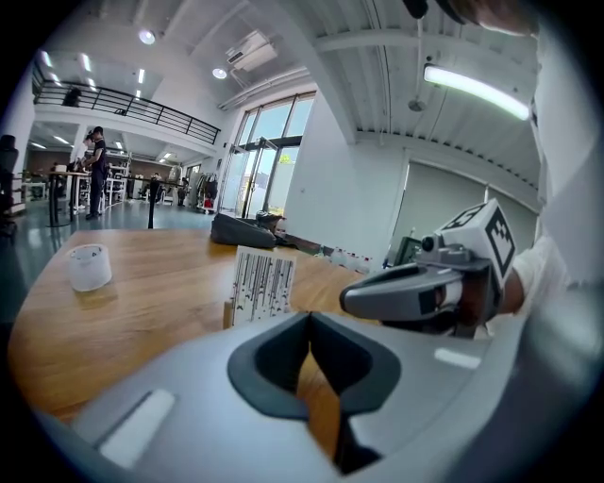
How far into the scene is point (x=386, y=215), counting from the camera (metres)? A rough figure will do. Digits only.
2.4
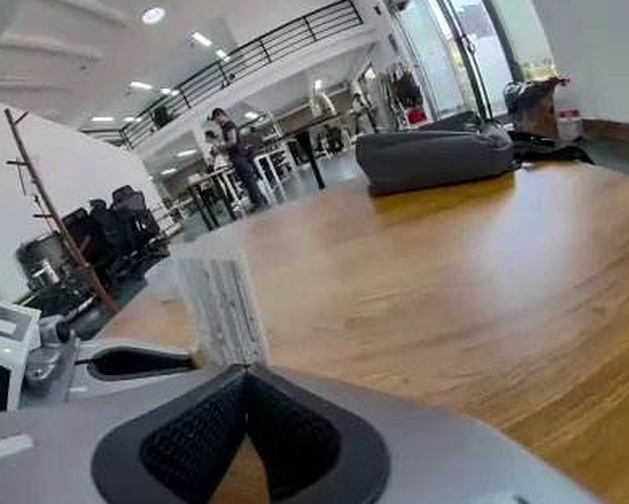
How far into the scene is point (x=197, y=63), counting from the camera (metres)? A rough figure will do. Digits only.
4.6
